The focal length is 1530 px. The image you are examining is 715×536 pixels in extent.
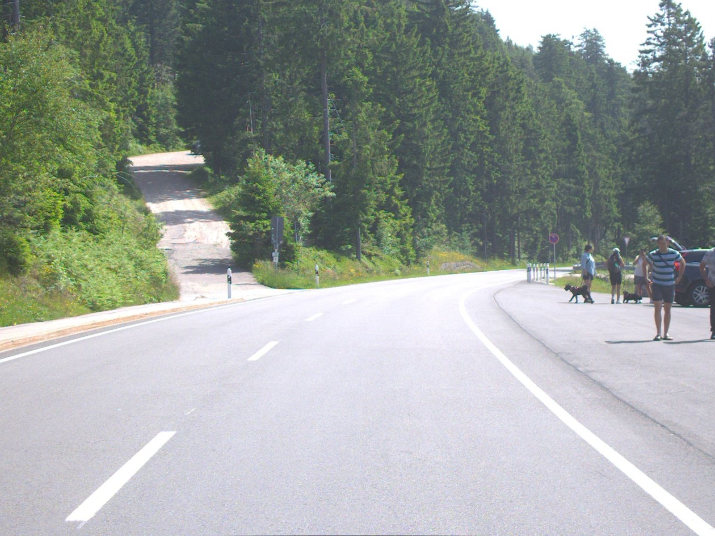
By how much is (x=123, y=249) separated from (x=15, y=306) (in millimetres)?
16653

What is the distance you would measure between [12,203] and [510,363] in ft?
74.0

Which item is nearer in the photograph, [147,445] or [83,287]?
[147,445]

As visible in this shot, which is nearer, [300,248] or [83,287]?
[83,287]

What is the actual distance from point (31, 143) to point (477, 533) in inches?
1234

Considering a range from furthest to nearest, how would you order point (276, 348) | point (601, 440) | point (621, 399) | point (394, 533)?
1. point (276, 348)
2. point (621, 399)
3. point (601, 440)
4. point (394, 533)

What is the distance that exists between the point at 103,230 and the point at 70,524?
42971 mm

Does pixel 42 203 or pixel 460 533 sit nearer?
pixel 460 533

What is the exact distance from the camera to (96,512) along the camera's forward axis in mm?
8741

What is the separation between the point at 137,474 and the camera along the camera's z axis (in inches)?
401

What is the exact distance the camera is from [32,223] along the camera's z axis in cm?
3879

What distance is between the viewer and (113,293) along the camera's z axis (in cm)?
4160

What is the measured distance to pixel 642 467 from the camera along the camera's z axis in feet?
35.0

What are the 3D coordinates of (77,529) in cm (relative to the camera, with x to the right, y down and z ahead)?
(-151, 140, 822)

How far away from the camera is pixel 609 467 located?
10.7 m

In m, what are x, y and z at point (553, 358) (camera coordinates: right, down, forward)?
(2.67, 1.23, 20.95)

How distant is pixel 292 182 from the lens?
7921 cm

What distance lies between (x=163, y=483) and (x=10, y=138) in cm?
2948

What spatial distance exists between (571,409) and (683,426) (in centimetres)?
154

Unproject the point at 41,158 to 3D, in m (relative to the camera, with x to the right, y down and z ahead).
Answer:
(-7.92, -2.72, 38.28)

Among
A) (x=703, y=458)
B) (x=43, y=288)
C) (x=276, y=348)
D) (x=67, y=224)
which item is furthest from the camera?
(x=67, y=224)

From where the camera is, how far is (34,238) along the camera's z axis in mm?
40316

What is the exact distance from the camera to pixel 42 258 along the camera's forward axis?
39.4 meters
